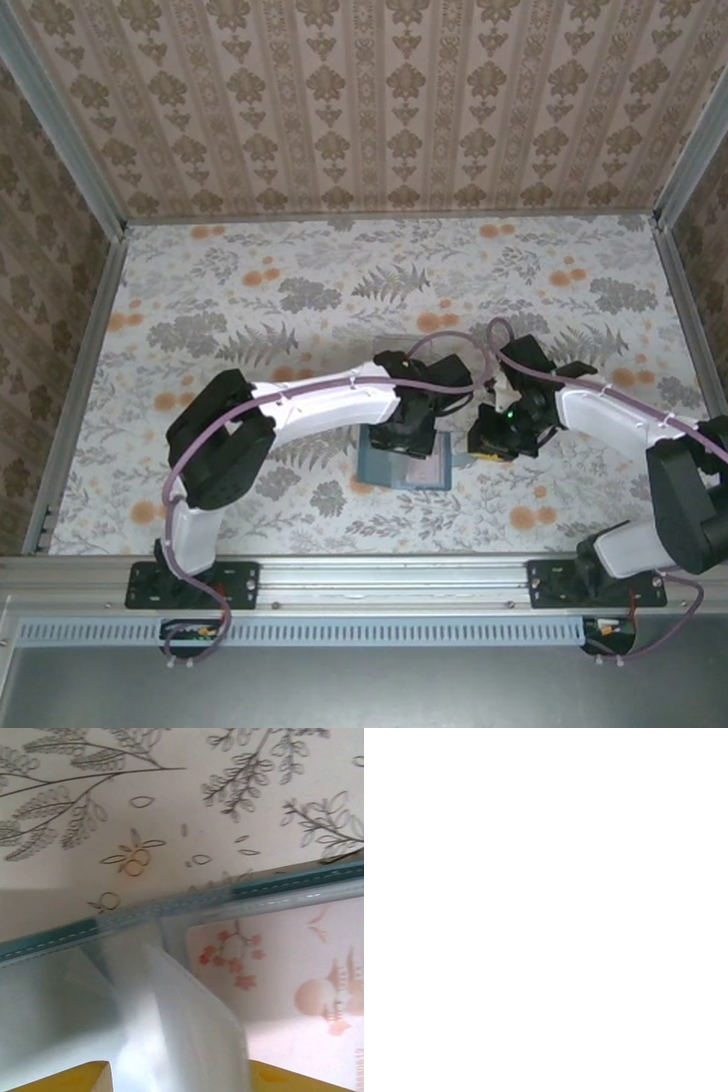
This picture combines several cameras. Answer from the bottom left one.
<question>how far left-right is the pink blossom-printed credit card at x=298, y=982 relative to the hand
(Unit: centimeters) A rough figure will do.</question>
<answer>Right: 4 cm</answer>
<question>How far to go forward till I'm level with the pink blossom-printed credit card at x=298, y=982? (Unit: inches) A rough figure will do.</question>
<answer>1 in</answer>
